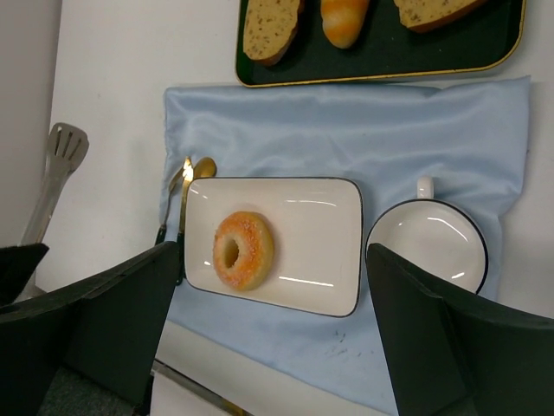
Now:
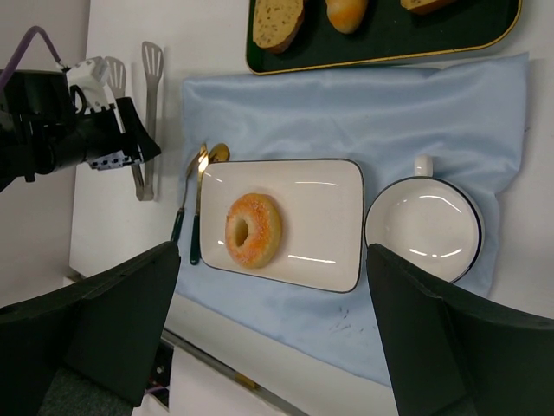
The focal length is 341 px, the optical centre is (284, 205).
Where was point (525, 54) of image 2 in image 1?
[527, 77]
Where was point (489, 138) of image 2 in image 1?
[491, 160]
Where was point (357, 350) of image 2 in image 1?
[355, 376]
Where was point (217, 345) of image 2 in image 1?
[203, 370]
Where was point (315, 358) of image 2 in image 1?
[310, 384]
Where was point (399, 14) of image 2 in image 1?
[396, 31]
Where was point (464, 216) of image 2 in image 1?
[468, 239]
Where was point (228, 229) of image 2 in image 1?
[216, 249]
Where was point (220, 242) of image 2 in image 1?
[206, 262]
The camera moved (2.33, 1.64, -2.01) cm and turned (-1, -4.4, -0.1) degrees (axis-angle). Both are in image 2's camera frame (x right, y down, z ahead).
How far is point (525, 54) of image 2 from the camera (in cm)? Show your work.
Same point in image 1: (527, 77)
Lens distortion: small
With the camera's turn undone = (527, 77) rotated by (1, 4.4, 0.1) degrees = (571, 63)
Shift in x = 571 - 525 = 46 px
Pixels from centre = 571 - 284 = 287 px
Depth = (focal length · move right - pixels from centre · move ahead) / shift = (341 · 2.33 - 287 · (-2.01)) / 46 = (794.53 - (-576.87)) / 46 = 1371.4 / 46 = 29.8 cm
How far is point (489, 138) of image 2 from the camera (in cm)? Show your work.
Same point in image 1: (491, 160)
Lens distortion: small
With the camera's turn undone = (491, 160) rotated by (1, 4.4, 0.1) degrees = (529, 152)
Shift in x = 529 - 489 = 40 px
Pixels from centre = 529 - 284 = 245 px
Depth = (focal length · move right - pixels from centre · move ahead) / shift = (341 · 2.33 - 245 · (-2.01)) / 40 = (794.53 - (-492.45)) / 40 = 1286.98 / 40 = 32.2 cm
